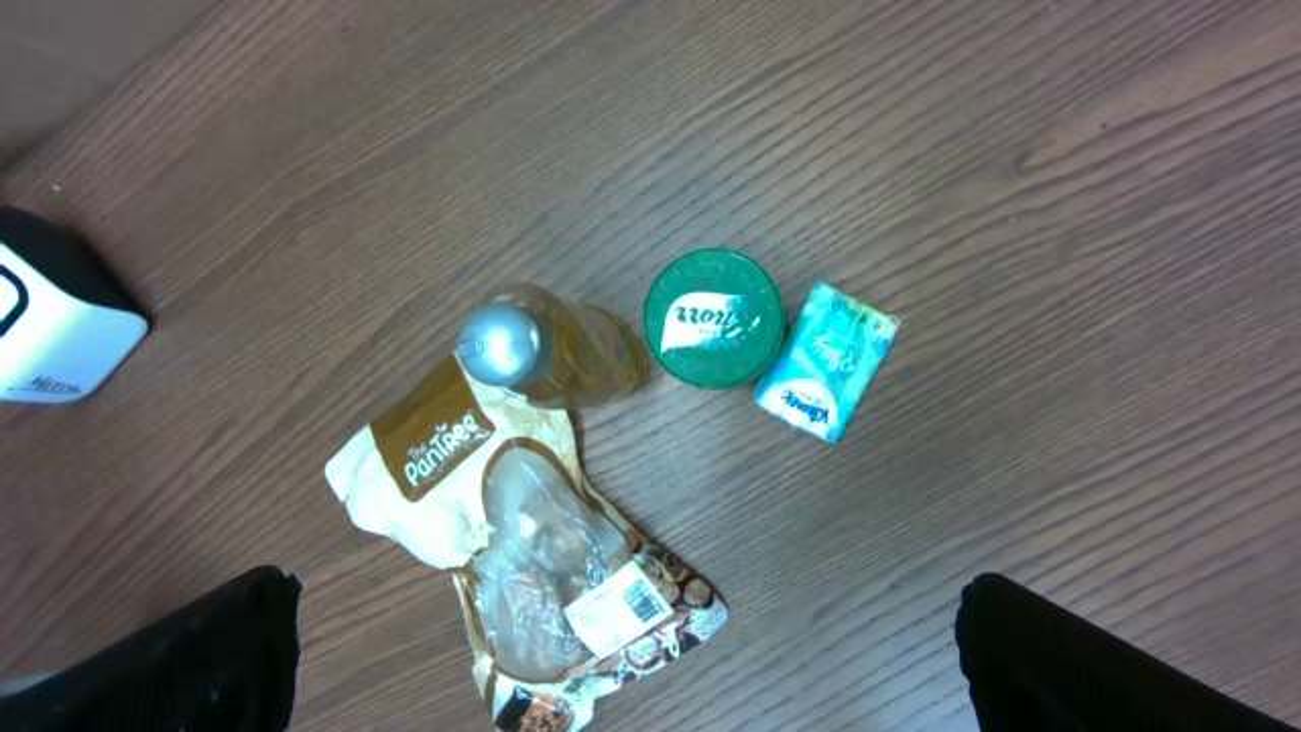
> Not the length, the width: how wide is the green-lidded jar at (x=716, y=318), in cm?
6.3 centimeters
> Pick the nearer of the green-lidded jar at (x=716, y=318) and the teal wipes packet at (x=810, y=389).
the green-lidded jar
